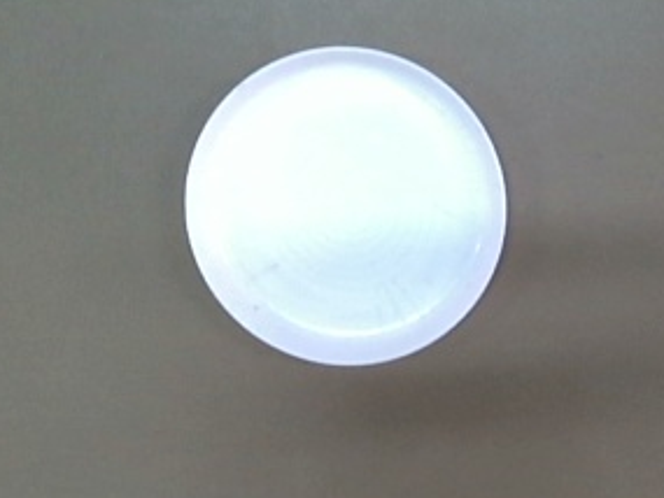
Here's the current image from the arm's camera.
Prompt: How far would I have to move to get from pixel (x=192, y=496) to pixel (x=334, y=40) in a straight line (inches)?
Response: approximately 11.8 inches

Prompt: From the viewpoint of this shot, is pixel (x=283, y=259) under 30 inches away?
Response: yep

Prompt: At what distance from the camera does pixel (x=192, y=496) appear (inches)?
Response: approximately 23.1 inches

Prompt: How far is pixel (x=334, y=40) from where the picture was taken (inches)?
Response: approximately 20.7 inches

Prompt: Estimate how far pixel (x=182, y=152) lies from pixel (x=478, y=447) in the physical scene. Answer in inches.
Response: approximately 10.0 inches

